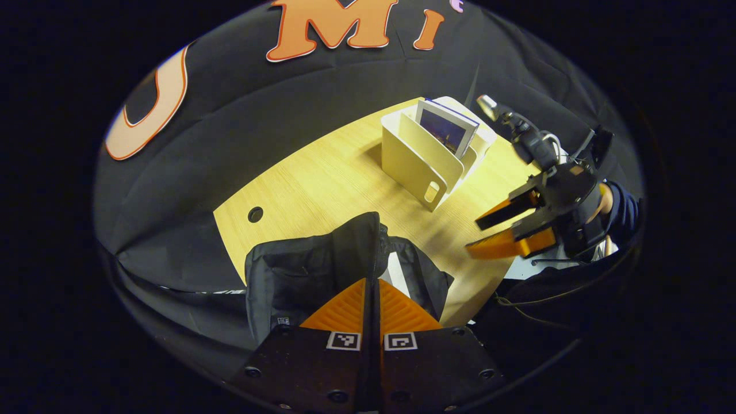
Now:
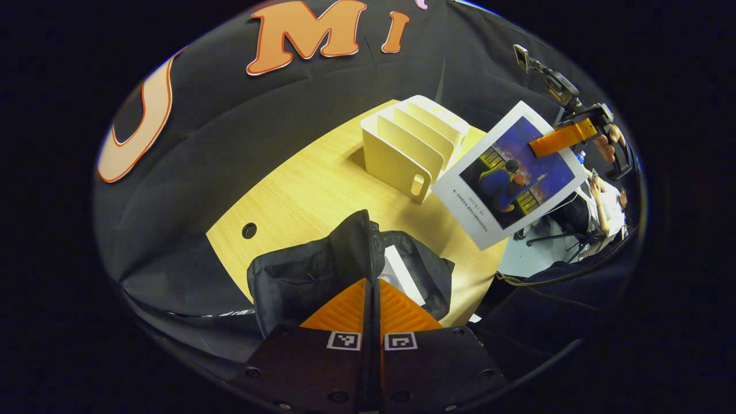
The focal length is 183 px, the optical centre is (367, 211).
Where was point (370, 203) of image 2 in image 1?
[380, 203]
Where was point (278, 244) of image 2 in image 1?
[281, 233]
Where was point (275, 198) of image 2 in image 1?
[285, 185]
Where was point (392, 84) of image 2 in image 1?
[421, 82]
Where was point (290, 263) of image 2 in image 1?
[288, 253]
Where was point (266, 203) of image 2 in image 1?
[276, 189]
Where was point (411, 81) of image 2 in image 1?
[442, 80]
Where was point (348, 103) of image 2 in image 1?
[373, 96]
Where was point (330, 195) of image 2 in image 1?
[341, 189]
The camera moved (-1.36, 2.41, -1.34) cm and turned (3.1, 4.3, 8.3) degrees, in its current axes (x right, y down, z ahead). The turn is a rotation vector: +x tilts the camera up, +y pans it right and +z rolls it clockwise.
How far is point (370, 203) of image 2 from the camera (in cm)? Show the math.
Match in image 1: (380, 203)
Lens distortion: small
With the camera's turn undone = (380, 203) rotated by (-3.1, -4.3, -8.3) degrees = (366, 212)
Shift in y = 212 - 203 = 9 px, too small to triangulate
Depth ≈ 51.4 cm
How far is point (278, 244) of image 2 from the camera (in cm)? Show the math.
Match in image 1: (281, 233)
Lens distortion: too large to triangulate
Depth ≈ 44.0 cm
